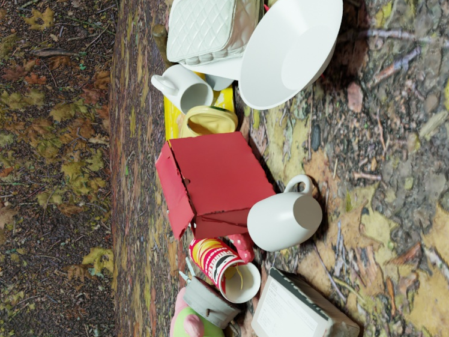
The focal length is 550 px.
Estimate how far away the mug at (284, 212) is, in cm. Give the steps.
Endpoints: (248, 231), (313, 186)
Real span ≈ 10.3 cm
Span in the image = √((313 - 248)² + (231 - 186)²) = 79 px
Depth = focal length · real span / span in the image = 550 · 10.3 / 79 = 71.7 cm
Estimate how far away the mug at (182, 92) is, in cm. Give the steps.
Endpoints: (169, 67), (210, 105)
Real span ≈ 10.9 cm
Span in the image = √((210 - 169)² + (105 - 67)²) = 56 px
Depth = focal length · real span / span in the image = 550 · 10.9 / 56 = 107.1 cm
